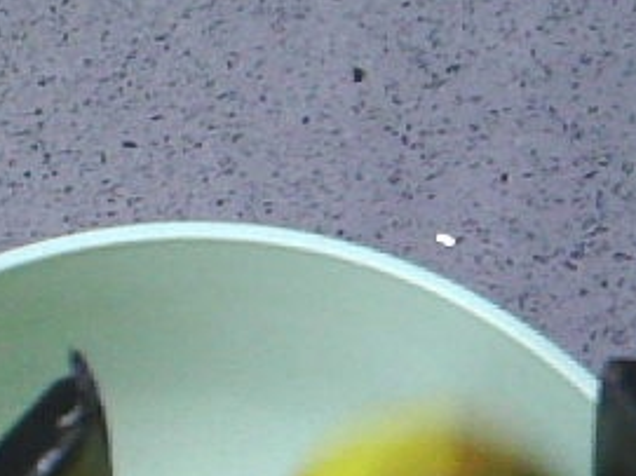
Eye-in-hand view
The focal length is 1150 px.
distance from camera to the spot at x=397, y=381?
8.5 inches from the camera.
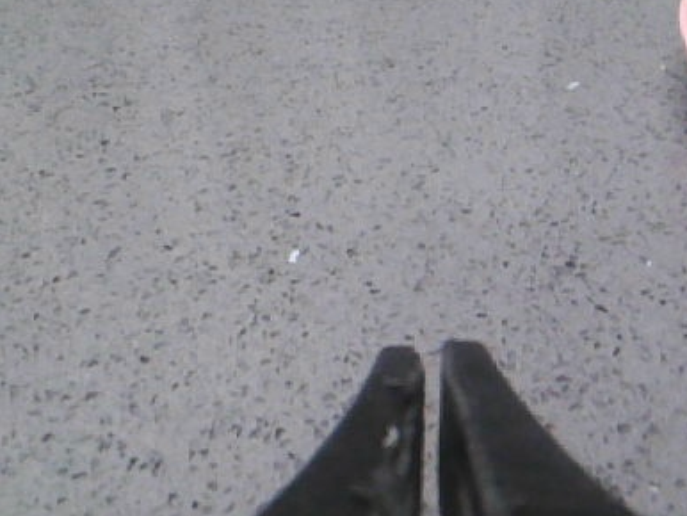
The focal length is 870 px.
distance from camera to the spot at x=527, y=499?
2.9 inches from the camera.
